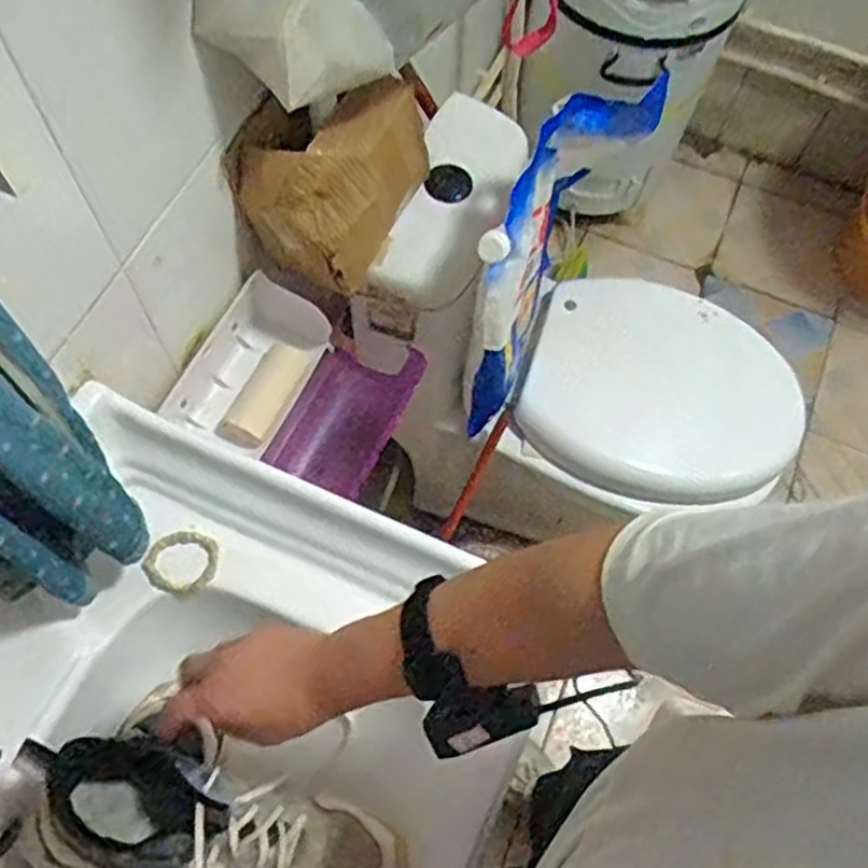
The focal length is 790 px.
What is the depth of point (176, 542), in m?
0.696
